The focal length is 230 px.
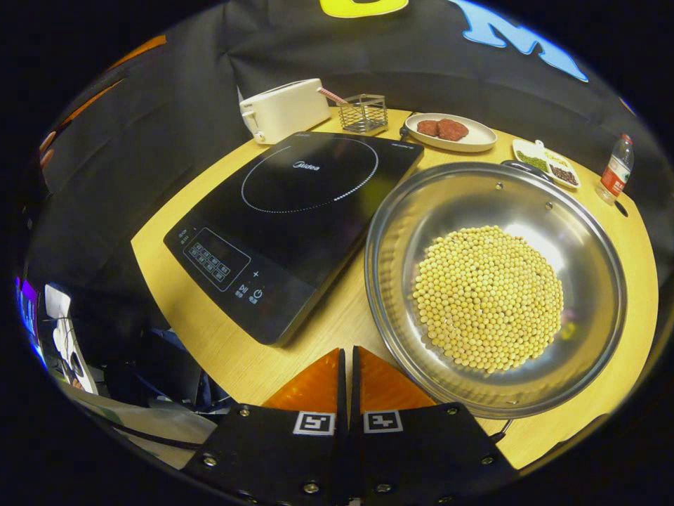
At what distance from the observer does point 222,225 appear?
241mm

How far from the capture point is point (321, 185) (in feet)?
0.84

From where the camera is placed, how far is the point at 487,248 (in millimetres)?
203

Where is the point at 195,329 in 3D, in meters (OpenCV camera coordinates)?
(-0.160, 0.095, 0.204)

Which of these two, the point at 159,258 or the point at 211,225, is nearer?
the point at 211,225

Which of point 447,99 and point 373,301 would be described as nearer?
point 373,301

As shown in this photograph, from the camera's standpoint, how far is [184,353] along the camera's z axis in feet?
1.65

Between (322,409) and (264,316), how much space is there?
108 millimetres

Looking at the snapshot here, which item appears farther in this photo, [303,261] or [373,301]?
[303,261]

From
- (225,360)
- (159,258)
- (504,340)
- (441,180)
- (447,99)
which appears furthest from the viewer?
(447,99)

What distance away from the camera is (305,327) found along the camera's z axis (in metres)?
0.19

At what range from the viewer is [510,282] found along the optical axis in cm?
17.4

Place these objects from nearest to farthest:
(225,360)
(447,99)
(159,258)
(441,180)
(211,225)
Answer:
(225,360) < (441,180) < (211,225) < (159,258) < (447,99)

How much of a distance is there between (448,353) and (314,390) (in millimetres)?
120

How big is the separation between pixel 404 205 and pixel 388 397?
17.4 centimetres

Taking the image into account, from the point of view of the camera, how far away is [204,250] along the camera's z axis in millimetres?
220

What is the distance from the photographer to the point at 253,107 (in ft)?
1.22

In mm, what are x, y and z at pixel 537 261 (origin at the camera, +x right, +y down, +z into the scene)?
(222, 9, 177)

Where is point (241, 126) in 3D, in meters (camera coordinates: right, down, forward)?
(-0.442, -0.657, 0.812)

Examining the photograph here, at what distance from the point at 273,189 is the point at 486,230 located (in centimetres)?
26.3

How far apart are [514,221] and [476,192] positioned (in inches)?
2.51

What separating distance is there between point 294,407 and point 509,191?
29.4 centimetres

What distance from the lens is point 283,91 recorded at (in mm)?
369
